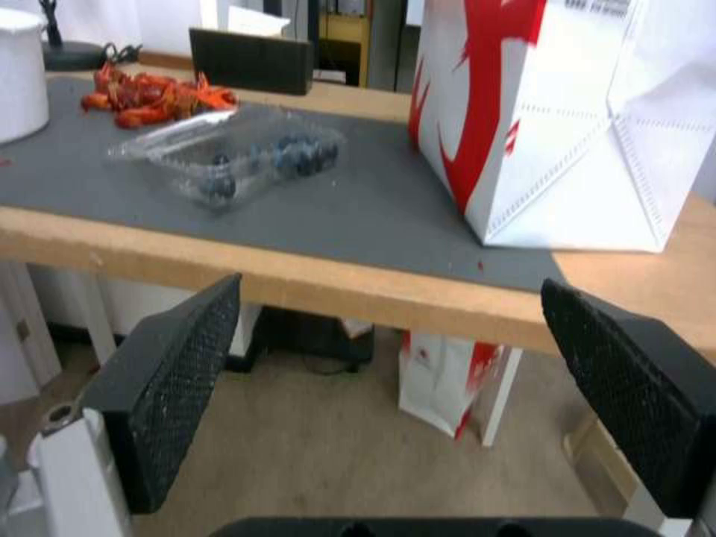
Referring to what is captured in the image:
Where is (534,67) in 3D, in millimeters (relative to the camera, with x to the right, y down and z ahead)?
(137, -121, 278)

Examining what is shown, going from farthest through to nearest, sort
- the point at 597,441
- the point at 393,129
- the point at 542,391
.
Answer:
the point at 542,391 → the point at 597,441 → the point at 393,129

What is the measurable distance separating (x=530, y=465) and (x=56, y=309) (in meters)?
1.631

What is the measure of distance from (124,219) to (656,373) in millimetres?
366

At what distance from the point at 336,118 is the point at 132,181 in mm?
346

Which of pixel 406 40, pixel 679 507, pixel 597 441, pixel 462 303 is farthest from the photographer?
pixel 406 40

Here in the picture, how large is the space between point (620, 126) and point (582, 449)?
106.2cm

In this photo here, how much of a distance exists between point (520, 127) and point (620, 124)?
0.314 feet

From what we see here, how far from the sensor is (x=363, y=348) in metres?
1.304

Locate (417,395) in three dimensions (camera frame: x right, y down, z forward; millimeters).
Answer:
(190, 295, 1167)

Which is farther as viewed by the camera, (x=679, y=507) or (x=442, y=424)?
(x=442, y=424)

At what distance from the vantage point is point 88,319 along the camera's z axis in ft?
3.702

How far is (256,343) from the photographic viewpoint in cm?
129.6

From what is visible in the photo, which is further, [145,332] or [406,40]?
[406,40]

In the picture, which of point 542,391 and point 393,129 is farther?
point 542,391

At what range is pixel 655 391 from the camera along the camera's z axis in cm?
7.5

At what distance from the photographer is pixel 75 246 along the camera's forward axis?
29.0cm

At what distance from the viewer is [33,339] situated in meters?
1.109

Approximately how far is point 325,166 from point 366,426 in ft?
2.834

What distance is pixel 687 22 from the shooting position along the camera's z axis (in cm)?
28.4

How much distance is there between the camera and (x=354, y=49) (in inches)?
96.64

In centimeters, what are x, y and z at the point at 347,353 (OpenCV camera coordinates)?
(-4.0, 21.0, 128.0)

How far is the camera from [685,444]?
7.0cm
